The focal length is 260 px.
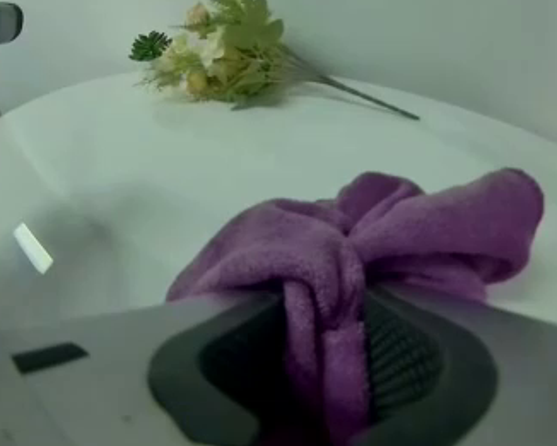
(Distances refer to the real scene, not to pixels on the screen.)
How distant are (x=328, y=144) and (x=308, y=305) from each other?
15.5 cm

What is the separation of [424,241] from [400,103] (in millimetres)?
216

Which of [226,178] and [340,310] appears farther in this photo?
[226,178]

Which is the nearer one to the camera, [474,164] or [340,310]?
[340,310]

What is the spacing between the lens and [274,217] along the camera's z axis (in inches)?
4.38

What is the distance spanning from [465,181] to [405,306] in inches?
5.23

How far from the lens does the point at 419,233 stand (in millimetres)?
91

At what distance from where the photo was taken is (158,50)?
13.25 inches

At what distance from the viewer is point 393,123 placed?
216 mm

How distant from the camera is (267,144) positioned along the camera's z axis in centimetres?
22.5

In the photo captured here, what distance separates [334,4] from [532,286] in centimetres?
36.3

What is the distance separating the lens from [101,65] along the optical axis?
56.4cm

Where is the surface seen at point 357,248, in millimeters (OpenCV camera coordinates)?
(30, 11, 99)

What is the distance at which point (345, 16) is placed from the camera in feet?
0.832

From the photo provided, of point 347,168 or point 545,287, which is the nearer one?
point 545,287

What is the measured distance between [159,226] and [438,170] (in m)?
0.207

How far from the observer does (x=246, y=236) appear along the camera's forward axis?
109 mm

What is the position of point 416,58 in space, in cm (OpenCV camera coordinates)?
(17.5, -20.7, 25.3)

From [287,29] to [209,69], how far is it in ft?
0.451

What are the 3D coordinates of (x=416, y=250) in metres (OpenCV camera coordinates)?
(0.052, 0.013, 0.093)

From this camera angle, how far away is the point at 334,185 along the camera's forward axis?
0.179 metres
